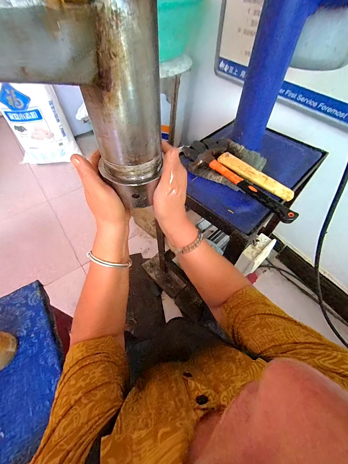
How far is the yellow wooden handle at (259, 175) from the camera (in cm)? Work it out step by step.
Edge pixels: (220, 156), (292, 199)
Actual size ~ 20.4 cm
Size in pixels = sqrt((292 - 220)**2 + (199 - 156)**2) = 84 px
Focal length ~ 200 px
Distance = focal length * actual size / size in pixels = 200 * 20.4 / 84 = 48.6 cm
